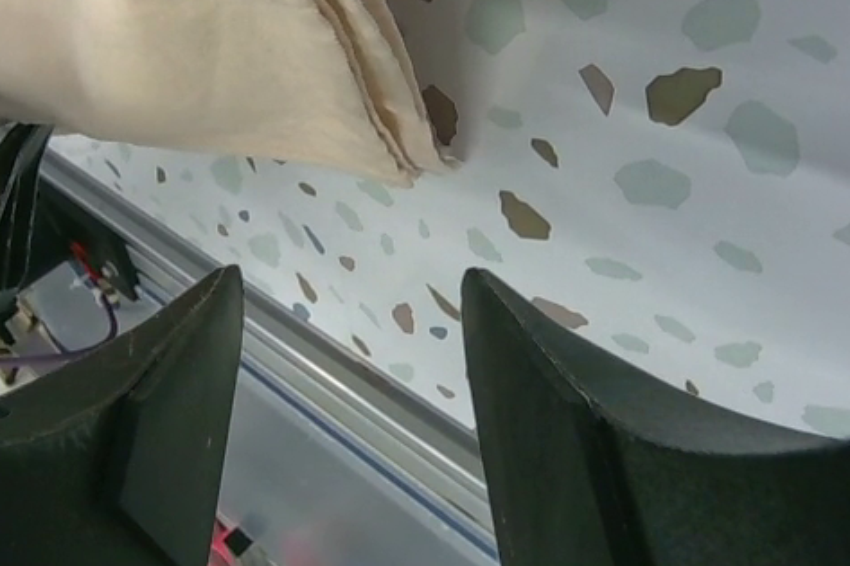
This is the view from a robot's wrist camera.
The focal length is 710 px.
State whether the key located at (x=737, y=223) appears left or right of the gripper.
This photo doesn't show any key.
